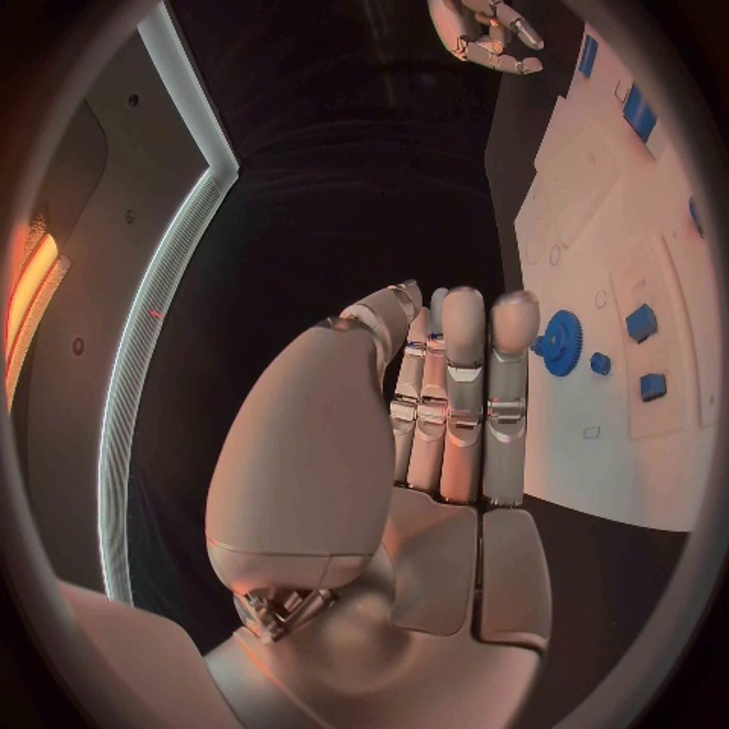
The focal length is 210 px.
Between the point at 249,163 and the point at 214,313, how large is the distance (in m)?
0.957

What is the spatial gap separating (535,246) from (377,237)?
1.952ft

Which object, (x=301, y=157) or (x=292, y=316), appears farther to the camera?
(x=301, y=157)

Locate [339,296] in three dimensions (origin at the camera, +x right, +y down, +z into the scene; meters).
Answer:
(-0.103, -0.198, 0.728)

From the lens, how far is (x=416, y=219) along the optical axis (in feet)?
2.381

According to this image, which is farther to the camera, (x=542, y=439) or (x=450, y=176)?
(x=450, y=176)

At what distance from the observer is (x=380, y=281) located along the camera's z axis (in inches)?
27.69

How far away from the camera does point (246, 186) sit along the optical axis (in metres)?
1.137

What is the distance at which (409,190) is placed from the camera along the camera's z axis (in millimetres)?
765

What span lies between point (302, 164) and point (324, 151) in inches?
6.21

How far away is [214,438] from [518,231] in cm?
114.1

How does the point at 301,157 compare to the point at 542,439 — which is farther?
the point at 301,157

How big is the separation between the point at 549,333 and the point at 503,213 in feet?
1.076

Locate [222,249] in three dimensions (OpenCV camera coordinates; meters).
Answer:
(-0.886, -0.564, 1.004)

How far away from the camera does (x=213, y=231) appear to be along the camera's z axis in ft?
3.632

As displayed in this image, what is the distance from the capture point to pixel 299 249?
82.8 cm

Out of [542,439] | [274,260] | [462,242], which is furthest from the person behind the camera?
[274,260]

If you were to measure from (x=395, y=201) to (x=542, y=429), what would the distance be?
2.757 ft

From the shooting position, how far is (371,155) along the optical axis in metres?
0.841

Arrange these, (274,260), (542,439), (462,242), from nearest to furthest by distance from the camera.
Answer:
(542,439) < (462,242) < (274,260)

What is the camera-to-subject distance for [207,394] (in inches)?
30.63

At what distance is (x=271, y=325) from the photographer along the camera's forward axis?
2.536 feet

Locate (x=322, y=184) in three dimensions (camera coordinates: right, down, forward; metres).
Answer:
(-0.233, -0.746, 0.899)
